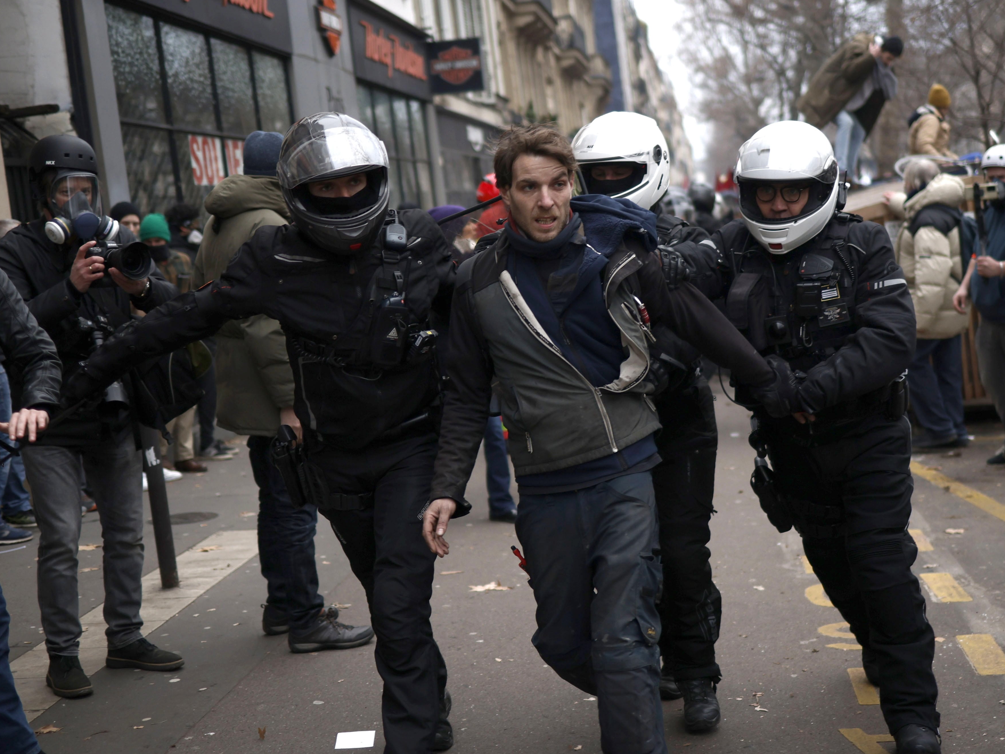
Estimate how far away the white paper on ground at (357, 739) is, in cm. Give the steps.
Opposite edges: (336, 740), (374, 738)
Physical size ≈ 13.9 cm
Apparent size = sqrt((374 - 336)^2 + (740 - 738)^2) = 38 px
Focal length ≈ 1230 px
Distance = focal length * physical size / apparent size = 1230 * 13.9 / 38 = 449.9 cm
